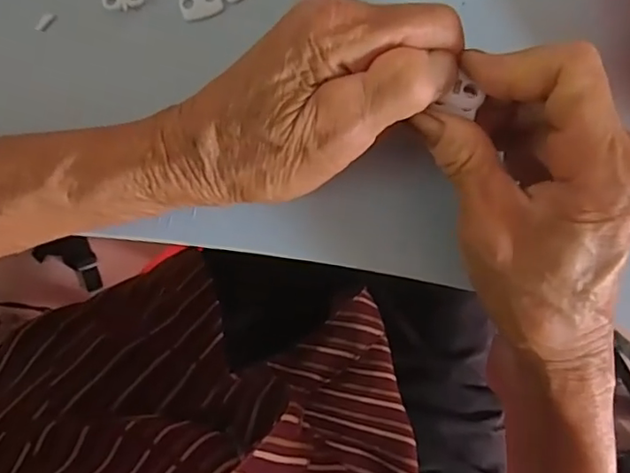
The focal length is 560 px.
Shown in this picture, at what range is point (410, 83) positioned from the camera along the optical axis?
0.178m

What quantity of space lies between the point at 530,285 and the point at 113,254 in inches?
34.56

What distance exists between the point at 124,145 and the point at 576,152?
157 millimetres

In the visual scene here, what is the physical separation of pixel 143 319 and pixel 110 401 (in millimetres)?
64

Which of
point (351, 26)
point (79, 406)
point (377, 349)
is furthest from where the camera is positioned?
point (377, 349)

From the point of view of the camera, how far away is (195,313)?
39.4 cm

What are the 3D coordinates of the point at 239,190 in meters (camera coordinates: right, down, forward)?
(-0.026, -0.017, 0.203)

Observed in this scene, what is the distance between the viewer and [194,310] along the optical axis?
1.302 feet

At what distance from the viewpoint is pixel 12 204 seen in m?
0.209

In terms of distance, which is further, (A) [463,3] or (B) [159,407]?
(B) [159,407]

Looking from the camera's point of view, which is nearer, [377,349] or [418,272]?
[418,272]

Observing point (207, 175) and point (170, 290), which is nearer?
point (207, 175)

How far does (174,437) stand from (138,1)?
0.207m

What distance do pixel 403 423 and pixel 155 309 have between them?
0.182 meters

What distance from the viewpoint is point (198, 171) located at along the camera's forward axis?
0.202m

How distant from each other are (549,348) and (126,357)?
0.256 m

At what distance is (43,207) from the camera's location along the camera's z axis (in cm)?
21.1

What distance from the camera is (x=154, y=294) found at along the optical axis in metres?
0.418

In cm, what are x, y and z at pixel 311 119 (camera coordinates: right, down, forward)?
(-0.1, -3.9, 18.3)

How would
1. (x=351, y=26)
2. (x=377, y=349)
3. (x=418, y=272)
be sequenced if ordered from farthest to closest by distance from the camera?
1. (x=377, y=349)
2. (x=418, y=272)
3. (x=351, y=26)

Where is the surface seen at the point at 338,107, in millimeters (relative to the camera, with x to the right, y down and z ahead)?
(8, -42, 182)

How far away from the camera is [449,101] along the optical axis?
0.200 m

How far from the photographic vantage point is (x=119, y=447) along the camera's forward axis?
301mm
